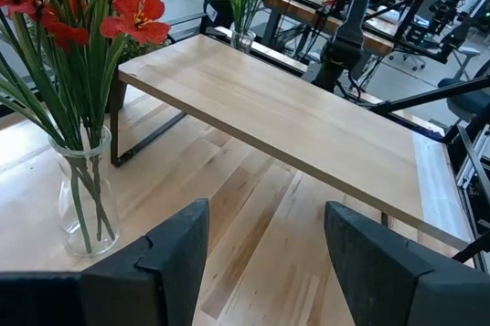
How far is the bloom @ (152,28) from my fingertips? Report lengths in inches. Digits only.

5.0

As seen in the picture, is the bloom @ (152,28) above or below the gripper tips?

above

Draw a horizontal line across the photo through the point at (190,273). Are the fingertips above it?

yes

